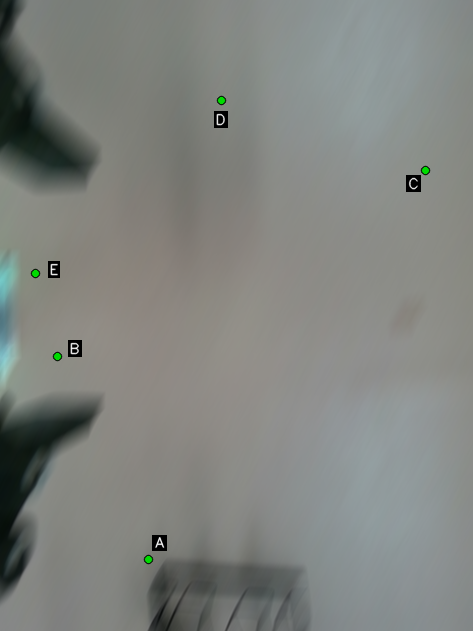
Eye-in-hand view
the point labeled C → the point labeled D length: 310 millimetres
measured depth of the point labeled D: 570 millimetres
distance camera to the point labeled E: 648 millimetres
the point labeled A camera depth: 603 millimetres
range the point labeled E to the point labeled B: 146 millimetres
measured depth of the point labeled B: 639 millimetres
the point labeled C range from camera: 506 millimetres
